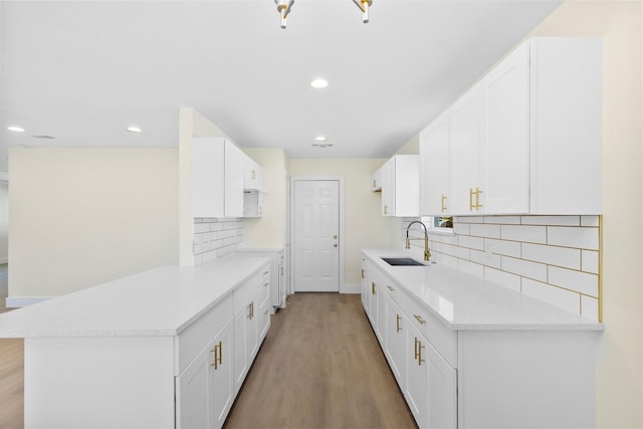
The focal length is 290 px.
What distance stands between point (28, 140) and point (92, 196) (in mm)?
1056

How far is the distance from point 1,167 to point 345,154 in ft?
22.3

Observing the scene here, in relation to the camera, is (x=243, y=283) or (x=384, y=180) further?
(x=384, y=180)

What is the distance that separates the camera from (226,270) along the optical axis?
261 cm

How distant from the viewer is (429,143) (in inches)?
92.7

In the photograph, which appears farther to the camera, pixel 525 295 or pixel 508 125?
pixel 525 295

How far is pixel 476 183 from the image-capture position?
167 centimetres

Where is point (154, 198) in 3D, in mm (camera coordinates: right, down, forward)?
(-2721, -261, 4785)

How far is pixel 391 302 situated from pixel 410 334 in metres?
0.56

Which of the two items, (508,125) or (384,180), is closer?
(508,125)

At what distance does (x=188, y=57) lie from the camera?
196 cm

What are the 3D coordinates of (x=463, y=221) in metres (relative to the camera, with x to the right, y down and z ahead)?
(1.20, 0.06, 2.49)

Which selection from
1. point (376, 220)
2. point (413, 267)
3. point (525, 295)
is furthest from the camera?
point (376, 220)

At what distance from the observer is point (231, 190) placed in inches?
114

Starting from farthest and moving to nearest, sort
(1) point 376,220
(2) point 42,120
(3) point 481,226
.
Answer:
(1) point 376,220, (2) point 42,120, (3) point 481,226

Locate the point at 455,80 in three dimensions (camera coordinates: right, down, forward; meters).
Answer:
(1.03, -1.03, 2.27)

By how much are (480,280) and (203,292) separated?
1924mm

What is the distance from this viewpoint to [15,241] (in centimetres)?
459

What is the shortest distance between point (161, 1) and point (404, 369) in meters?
2.63

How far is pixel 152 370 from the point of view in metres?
1.28

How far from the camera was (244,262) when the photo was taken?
121 inches

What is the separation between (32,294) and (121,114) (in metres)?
3.66

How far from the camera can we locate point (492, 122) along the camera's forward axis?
1.53 metres
